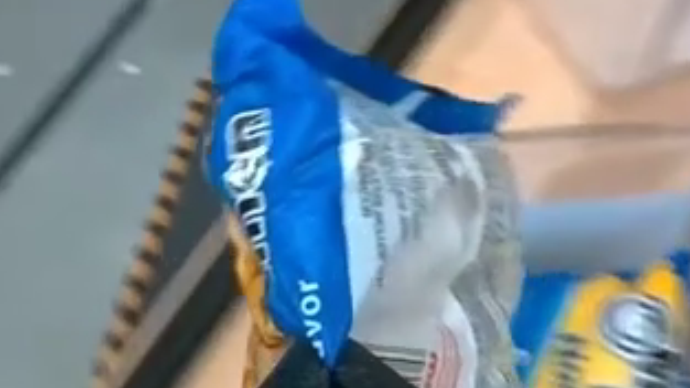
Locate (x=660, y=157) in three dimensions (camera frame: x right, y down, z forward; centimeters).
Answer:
(14.6, -1.6, 35.7)

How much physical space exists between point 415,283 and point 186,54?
167.4 cm

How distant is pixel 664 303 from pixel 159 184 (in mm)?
1359

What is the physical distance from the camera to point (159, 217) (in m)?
1.447

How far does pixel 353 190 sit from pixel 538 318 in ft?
0.502

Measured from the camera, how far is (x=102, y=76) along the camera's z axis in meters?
1.730

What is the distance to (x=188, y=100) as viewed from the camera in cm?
161.5

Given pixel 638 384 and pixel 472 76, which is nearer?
pixel 638 384

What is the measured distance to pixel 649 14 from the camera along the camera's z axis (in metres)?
0.405

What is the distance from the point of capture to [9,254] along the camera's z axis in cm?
147.6

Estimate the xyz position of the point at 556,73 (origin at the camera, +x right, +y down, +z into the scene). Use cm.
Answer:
(10.9, -6.3, 39.7)

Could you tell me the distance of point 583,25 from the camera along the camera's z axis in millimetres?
411

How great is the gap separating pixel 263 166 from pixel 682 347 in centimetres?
17.5

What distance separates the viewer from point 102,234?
145.2 cm

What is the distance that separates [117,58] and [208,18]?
0.812 feet

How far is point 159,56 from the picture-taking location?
1.723 meters

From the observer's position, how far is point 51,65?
5.879 feet

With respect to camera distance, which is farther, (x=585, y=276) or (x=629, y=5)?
(x=629, y=5)

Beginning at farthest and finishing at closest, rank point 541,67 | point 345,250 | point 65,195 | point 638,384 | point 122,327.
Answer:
1. point 65,195
2. point 122,327
3. point 541,67
4. point 638,384
5. point 345,250

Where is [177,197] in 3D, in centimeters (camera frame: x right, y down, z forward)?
(-35.1, 0.7, 145.9)

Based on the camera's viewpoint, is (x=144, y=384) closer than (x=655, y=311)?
No

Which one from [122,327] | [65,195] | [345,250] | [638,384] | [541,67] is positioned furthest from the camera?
[65,195]

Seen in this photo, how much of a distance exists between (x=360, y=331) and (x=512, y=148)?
0.938 ft
